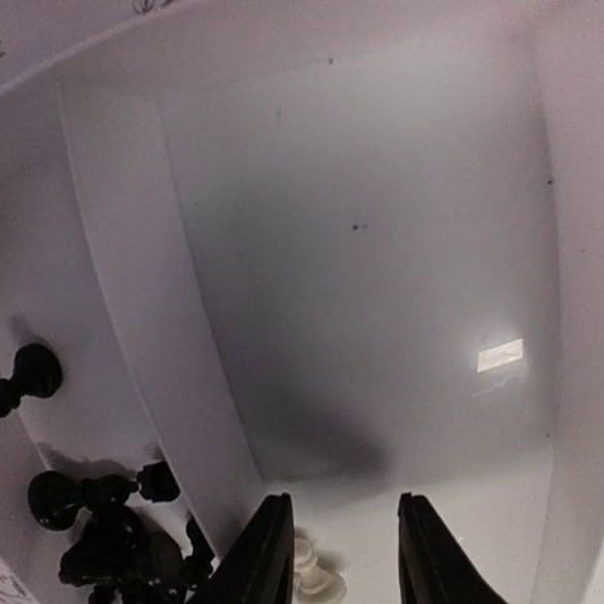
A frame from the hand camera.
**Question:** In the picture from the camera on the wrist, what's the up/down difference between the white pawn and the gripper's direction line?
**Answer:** Looks like 38 mm down.

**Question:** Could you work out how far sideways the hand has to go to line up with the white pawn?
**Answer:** Just about 8 mm to the left.

